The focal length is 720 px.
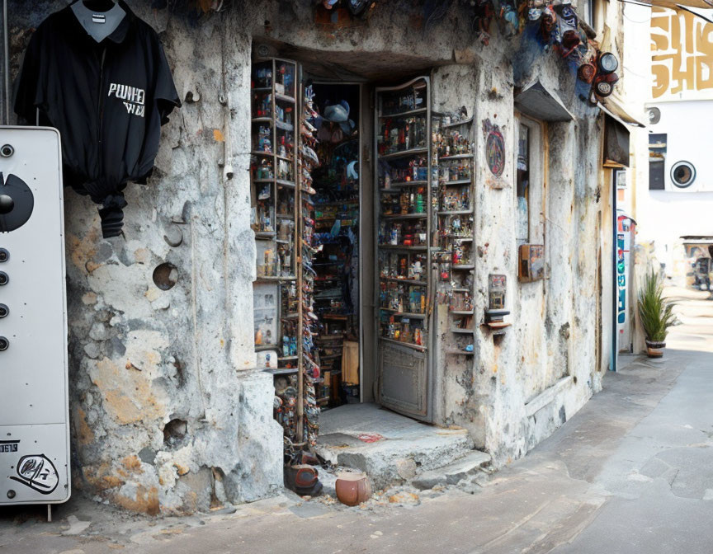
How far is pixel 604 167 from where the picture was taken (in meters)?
10.9

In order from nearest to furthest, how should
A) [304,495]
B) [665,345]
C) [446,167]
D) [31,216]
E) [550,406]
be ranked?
[31,216] < [304,495] < [446,167] < [550,406] < [665,345]

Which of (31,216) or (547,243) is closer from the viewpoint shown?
(31,216)

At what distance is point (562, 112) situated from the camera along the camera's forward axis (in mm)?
8234

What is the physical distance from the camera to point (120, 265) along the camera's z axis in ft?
15.6

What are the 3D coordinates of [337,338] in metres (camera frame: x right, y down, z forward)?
(-0.19, 0.62, 7.20)

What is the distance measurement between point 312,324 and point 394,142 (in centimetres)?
194

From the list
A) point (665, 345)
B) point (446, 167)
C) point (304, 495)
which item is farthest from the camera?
point (665, 345)

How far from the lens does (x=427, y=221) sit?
6.59 metres

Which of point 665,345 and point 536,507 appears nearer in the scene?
point 536,507

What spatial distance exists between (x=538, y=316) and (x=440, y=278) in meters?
2.18

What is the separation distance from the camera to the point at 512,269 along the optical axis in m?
6.96

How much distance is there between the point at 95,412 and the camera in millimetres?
4762

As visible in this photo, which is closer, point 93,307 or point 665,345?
point 93,307

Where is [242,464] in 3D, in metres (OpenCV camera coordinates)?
(-0.80, 1.31, 5.02)

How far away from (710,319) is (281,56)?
1792cm

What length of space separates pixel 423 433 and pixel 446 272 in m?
1.46

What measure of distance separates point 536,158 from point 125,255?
17.8ft

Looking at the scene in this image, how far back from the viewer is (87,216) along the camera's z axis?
470 cm

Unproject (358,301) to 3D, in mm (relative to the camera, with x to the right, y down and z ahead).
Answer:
(21, 242, 7152)

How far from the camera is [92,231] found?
4.71m

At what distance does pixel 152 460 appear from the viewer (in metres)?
4.79

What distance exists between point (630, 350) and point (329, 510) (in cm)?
989
